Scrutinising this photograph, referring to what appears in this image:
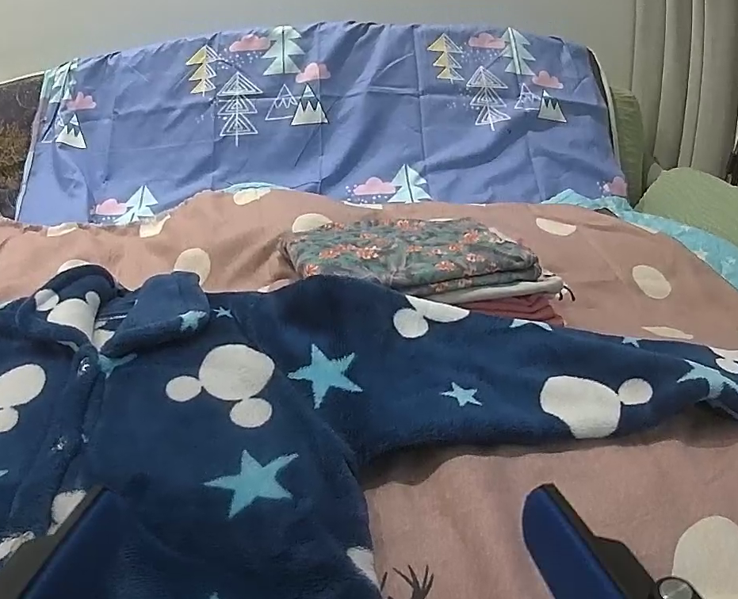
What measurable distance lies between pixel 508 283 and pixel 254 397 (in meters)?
0.250

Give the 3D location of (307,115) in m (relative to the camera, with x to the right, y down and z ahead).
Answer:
(-0.133, -0.424, 1.056)

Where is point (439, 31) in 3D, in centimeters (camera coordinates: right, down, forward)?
(19.0, -67.8, 108.9)

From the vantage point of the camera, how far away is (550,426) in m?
0.284

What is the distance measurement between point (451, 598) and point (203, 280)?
0.586m

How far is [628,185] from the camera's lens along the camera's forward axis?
3.859 ft

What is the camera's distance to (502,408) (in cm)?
29.8

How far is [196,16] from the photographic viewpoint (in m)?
1.087

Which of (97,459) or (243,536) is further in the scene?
(97,459)

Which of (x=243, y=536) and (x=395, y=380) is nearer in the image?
(x=243, y=536)

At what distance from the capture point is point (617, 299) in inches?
23.69

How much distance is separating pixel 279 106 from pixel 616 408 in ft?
3.233

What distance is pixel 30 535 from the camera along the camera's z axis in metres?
0.190

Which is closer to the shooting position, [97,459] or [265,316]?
[97,459]

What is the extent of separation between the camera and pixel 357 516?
0.229 m

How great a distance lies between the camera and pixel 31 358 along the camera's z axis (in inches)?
13.43

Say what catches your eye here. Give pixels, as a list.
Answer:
- pink dotted blanket [597,527]
- green pillow [732,218]

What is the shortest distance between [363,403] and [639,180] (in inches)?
49.03
